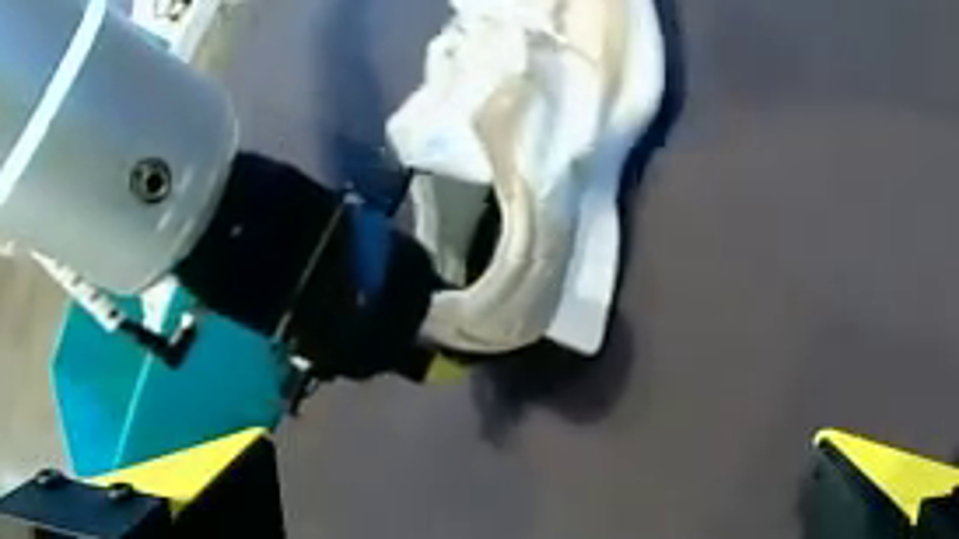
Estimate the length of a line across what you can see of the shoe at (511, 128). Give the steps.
Real size ≈ 13.2 cm
Edge pixels: (405, 103), (629, 157)
Size in the image = √((629 - 405)² + (157 - 103)²) = 230 px
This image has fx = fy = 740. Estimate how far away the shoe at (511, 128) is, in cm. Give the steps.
Distance = focal length · real size / size in the image = 740 · 13.2 / 230 = 42.5 cm
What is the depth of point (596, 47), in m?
0.430
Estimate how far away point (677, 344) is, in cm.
39.2
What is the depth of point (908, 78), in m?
0.357
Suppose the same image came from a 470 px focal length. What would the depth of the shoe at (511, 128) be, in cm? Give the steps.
Distance = focal length · real size / size in the image = 470 · 13.2 / 230 = 27.0 cm
